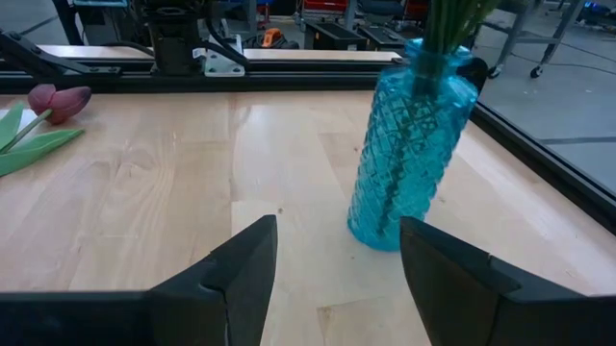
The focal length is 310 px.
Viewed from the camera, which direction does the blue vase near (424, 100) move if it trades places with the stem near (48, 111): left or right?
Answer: left
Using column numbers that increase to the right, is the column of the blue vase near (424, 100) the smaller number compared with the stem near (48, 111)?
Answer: no
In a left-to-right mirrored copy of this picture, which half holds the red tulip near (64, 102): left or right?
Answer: right
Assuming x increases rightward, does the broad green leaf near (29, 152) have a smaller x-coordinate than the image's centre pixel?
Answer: yes
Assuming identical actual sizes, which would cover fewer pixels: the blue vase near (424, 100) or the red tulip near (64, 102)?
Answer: the red tulip
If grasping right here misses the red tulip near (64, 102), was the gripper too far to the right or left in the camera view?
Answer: right
